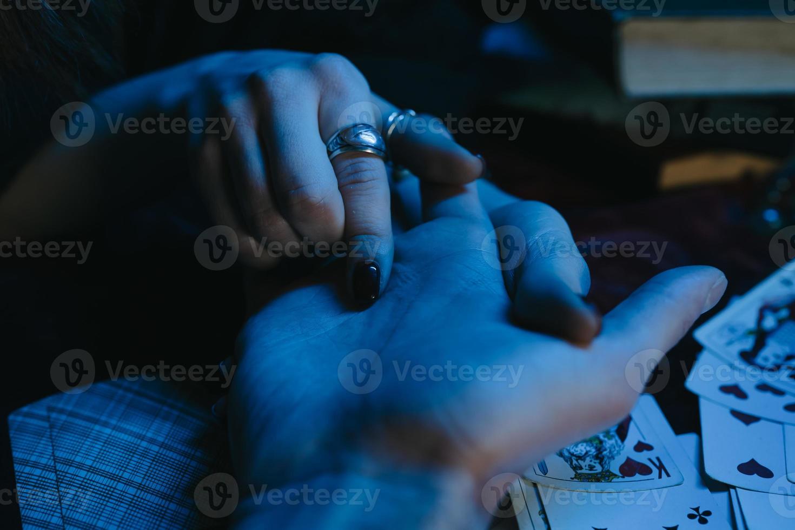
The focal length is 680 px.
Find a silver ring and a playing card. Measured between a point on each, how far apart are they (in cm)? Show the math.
Silver ring: at (357, 140), depth ≈ 26.6 cm
Playing card: at (610, 462), depth ≈ 23.7 cm
Gap across the image ≈ 14.7 cm
Depth gap = 26.6 − 23.7 = 2.9 cm
Straight-line distance = √(gap across the image² + depth gap²) = √(14.7² + 2.9²) = 15.0 cm
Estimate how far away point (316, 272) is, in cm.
27.0
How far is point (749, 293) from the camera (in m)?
0.305
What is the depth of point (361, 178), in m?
0.258
